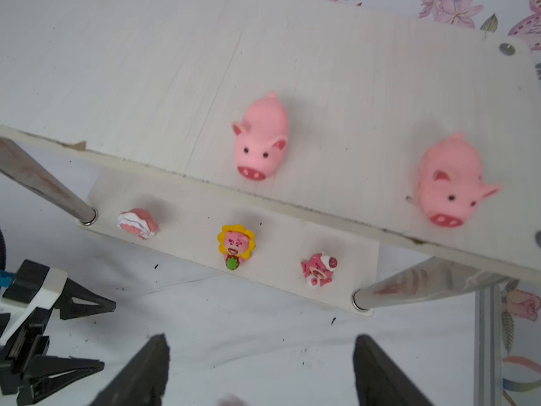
Prompt: If the pale pink plastic pig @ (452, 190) slides left in the image, does the sideways gap between it and the white-pink figurine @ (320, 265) get smaller?
Response: yes

Prompt: If the gripper traveled in a straight line from the camera to each object, which trip would be longer, the pale pink plastic pig or the white-pink figurine?
Response: the white-pink figurine

Prompt: A lid slides in horizontally and hides the pale pink plastic pig only after hiding the white-pink figurine. From which side of the image does it enter: left or right?
Response: left

Prompt: Does the pale pink plastic pig fail to be nearer the camera than the white-pink figurine?
Response: no

Prompt: In image coordinates where y increases downward, which object has the bigger y value: the white-pink figurine or the pale pink plastic pig?
Response: the white-pink figurine

